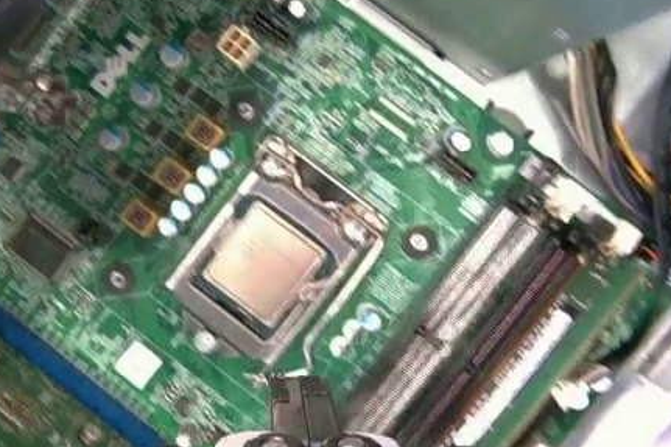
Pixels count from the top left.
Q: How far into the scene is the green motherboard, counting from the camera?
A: 21.4 centimeters.
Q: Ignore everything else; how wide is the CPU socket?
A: 4.9 centimeters.
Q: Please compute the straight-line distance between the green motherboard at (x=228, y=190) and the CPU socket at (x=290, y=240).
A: 2.7 centimeters.
